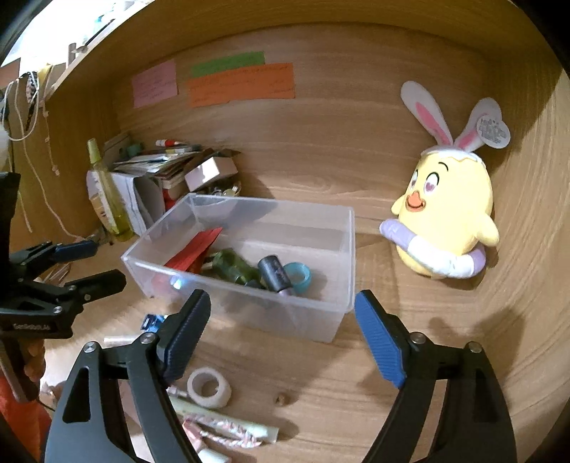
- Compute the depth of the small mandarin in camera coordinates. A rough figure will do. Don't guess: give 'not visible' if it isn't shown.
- not visible
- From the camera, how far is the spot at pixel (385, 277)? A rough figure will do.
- 11 inches
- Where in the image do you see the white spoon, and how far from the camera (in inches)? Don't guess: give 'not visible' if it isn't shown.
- not visible
